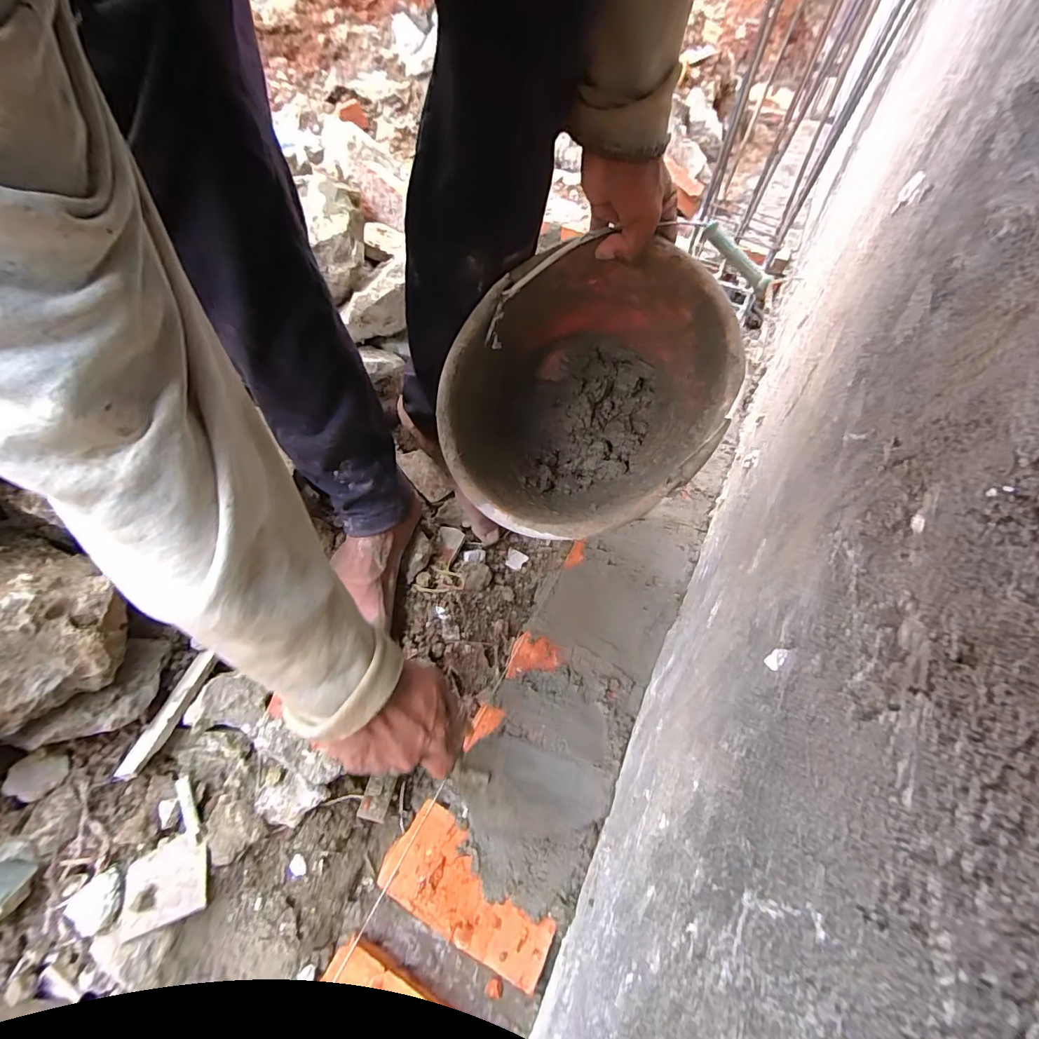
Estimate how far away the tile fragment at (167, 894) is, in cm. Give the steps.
Opposite edges: (204, 843), (119, 940)
True size ≈ 10.0 cm
Size in the image = √((204 − 119)² + (940 − 843)²) = 129 px
Focal length ≈ 470 px
Distance = focal length × true size / size in the image = 470 × 10.0 / 129 = 36.4 cm
